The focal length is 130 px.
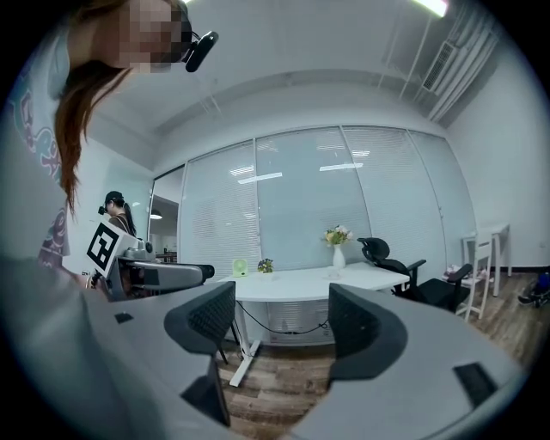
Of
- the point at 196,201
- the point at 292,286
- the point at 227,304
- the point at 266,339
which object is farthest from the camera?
the point at 196,201

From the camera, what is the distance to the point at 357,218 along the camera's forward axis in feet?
3.692

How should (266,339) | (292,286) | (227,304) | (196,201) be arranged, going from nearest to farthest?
(227,304) → (292,286) → (266,339) → (196,201)

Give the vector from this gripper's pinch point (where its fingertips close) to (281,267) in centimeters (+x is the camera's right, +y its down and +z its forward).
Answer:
(2.3, 36.8, 106.6)

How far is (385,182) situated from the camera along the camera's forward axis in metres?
1.119

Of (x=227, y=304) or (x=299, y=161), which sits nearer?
(x=227, y=304)

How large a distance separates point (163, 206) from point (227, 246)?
1.493m

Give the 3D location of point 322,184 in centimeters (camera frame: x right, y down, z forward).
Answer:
(43.0, -38.5, 123.3)

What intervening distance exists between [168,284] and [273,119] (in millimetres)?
1967

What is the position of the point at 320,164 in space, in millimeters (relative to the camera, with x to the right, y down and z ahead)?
(427, -616, 1271)

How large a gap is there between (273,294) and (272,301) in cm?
5.0

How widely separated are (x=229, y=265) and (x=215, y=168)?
47.92 inches

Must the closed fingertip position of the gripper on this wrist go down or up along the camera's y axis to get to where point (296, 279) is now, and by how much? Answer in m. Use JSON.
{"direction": "down", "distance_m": 0.331}

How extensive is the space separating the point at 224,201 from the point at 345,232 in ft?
4.098

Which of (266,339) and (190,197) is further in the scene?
(190,197)

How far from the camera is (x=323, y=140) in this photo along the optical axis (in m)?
1.314

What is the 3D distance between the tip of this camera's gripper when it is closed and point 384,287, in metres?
0.682

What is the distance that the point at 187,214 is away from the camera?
1446 mm

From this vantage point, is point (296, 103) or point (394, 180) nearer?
point (394, 180)

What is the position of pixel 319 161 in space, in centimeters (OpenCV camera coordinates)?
(42.2, -64.9, 127.8)

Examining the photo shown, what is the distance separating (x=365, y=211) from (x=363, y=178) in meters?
0.357

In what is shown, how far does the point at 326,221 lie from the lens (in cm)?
117.1

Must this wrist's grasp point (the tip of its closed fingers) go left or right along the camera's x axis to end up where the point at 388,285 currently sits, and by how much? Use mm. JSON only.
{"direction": "right", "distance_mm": 528}

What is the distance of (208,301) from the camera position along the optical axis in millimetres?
54

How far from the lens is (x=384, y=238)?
103.9 centimetres

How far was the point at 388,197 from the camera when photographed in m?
1.091

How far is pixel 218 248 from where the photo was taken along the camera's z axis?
4.258ft
